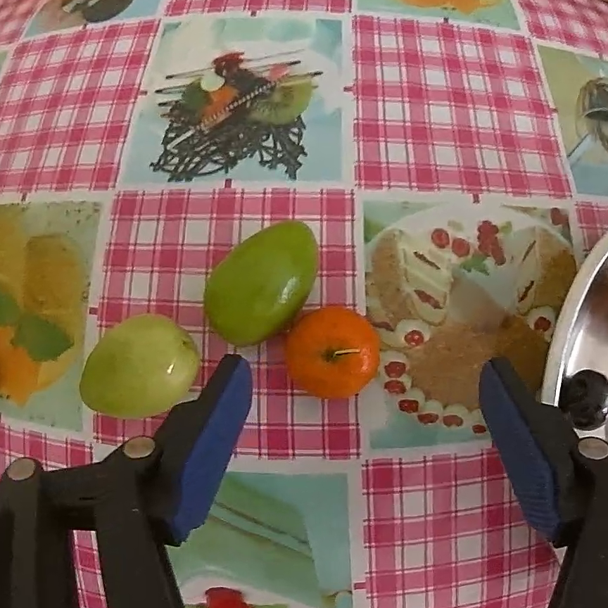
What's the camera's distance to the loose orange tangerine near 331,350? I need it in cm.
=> Maybe 15.5 centimetres.
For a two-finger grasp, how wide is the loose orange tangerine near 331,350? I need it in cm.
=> 3.7 centimetres, roughly.
